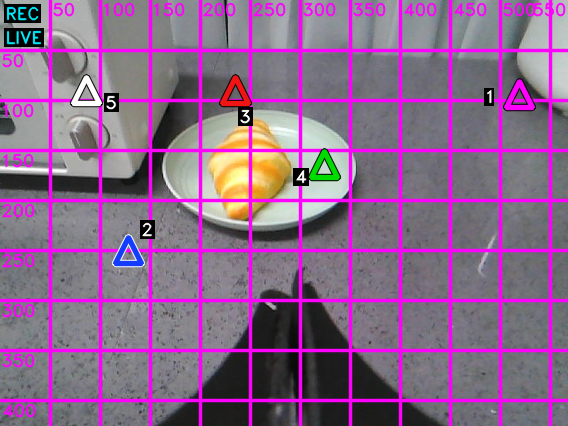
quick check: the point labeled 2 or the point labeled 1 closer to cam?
I'd say the point labeled 2.

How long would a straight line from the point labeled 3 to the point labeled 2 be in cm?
About 31.3 cm apart.

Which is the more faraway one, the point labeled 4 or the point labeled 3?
the point labeled 3

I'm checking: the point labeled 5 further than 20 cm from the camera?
yes

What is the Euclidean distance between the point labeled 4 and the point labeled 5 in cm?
24.2 cm

